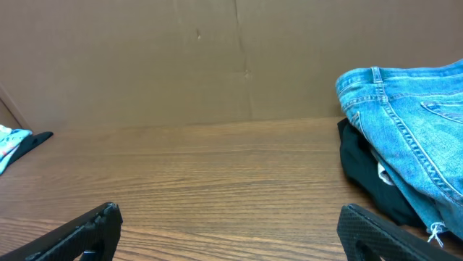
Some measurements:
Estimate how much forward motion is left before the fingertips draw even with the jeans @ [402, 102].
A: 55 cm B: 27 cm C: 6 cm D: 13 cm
B
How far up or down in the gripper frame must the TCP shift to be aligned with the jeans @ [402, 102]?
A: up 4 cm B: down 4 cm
B
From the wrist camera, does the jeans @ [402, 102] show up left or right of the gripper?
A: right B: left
A
